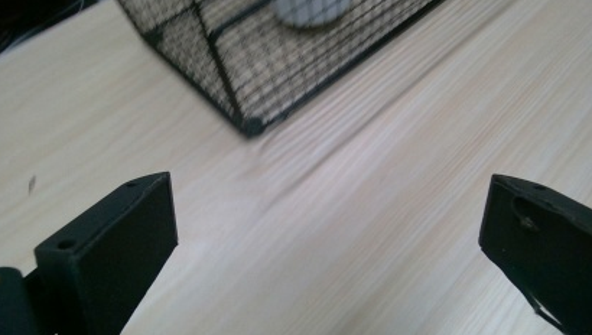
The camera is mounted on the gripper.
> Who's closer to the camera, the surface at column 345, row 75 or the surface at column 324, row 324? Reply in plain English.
I'd say the surface at column 324, row 324.
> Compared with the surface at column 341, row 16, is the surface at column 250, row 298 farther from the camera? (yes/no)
No
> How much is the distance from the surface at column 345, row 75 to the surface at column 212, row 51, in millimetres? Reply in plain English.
Best guess: 139 millimeters.
